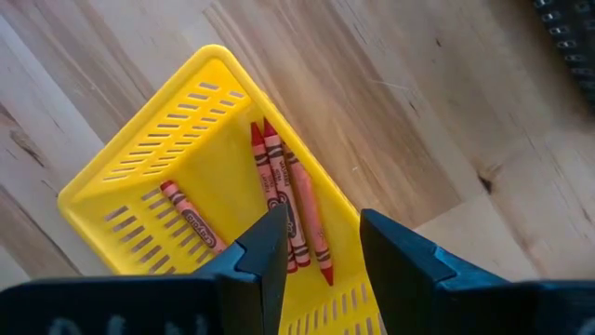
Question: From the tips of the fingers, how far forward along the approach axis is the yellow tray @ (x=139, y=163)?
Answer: 1.9 inches

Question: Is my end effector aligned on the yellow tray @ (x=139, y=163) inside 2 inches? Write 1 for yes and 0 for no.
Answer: 0

